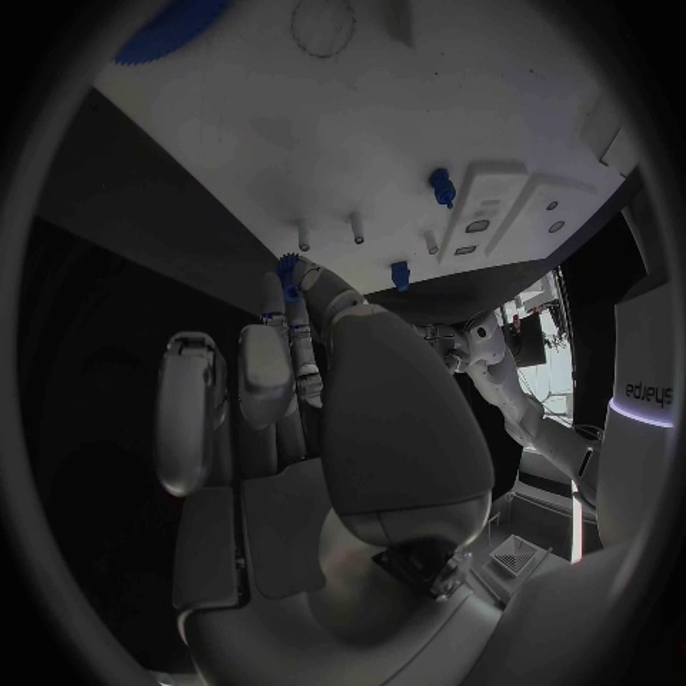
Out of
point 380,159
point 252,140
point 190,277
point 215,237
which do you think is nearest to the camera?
point 252,140

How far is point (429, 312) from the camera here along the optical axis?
1.457 ft

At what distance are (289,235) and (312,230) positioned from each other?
0.02m

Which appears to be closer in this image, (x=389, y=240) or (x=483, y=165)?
(x=483, y=165)

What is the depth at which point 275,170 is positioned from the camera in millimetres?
89

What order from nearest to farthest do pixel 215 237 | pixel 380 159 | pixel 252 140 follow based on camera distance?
1. pixel 252 140
2. pixel 380 159
3. pixel 215 237

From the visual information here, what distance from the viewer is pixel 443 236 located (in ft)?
0.53

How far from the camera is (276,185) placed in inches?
3.86

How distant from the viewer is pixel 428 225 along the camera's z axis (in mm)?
149

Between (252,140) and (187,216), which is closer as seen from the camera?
(252,140)

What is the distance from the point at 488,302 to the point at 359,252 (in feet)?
1.47

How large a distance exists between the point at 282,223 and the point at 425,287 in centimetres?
24.8

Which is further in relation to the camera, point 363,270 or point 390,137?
point 363,270

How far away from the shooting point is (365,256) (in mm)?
190

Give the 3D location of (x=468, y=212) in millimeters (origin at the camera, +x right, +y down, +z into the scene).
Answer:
(105, -85, 121)

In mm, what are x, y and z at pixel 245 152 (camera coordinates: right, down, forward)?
(-49, -79, 74)

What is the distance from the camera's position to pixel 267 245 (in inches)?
5.81

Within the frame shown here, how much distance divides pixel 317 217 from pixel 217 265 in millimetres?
107

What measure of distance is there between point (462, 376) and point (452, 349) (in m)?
1.09

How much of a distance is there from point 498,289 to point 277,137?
18.12 inches

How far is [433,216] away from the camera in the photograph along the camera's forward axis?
0.14 meters

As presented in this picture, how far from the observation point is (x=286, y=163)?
0.09 metres

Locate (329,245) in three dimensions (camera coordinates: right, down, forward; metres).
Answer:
(-0.008, -0.070, 0.163)
